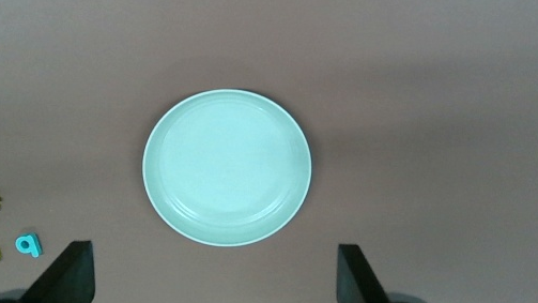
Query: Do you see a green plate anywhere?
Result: yes
